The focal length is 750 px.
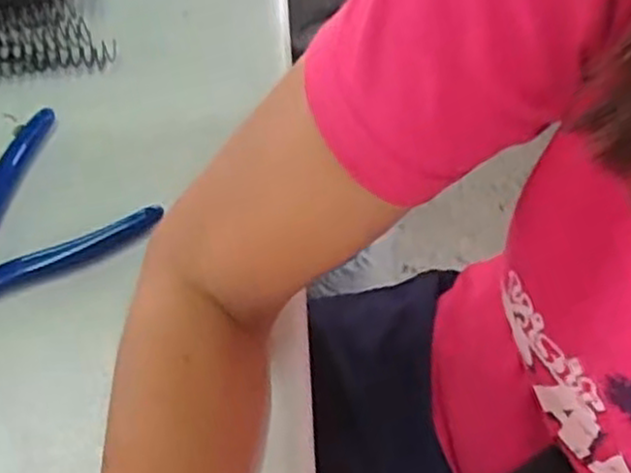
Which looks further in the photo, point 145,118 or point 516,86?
point 145,118

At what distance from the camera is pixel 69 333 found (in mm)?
355

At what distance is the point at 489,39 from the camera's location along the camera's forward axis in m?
0.217

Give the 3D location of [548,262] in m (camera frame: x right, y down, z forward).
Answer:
(0.087, 0.010, 0.290)

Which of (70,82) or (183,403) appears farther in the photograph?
(70,82)

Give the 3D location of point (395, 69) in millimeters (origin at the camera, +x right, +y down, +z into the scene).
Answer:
(24, -51, 233)

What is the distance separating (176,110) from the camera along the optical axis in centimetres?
42.0

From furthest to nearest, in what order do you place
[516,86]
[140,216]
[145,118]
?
[145,118], [140,216], [516,86]

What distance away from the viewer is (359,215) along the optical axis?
0.274 metres

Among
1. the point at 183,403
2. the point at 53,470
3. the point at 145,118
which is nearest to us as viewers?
the point at 183,403

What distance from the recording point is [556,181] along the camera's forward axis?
259 mm

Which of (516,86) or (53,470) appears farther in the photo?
(53,470)

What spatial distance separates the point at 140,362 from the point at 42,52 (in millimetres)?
208

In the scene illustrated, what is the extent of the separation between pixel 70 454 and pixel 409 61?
23.1cm

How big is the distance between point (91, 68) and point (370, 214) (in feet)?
0.720

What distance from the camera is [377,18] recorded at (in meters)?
0.236

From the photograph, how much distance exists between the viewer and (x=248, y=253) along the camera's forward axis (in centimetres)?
28.5

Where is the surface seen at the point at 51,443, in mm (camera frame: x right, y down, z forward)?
(-122, 95, 335)

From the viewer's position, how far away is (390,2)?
0.762ft

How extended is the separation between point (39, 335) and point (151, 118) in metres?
0.137

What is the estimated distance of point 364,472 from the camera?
0.597 meters

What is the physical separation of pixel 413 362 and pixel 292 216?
34.3cm

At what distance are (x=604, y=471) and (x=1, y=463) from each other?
0.892ft
